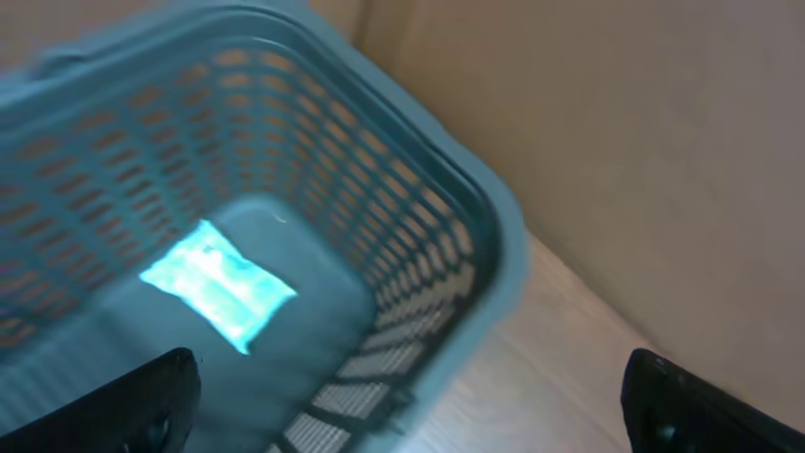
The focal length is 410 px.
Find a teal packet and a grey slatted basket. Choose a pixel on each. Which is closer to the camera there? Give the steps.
Teal packet: pixel (224, 287), depth: about 42.8 cm
Grey slatted basket: pixel (214, 113), depth: about 34.5 cm
Comparison: 34.5 < 42.8
Closer to the camera: grey slatted basket
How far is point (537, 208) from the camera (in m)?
0.61
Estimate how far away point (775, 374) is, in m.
0.52
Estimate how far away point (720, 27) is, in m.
0.35
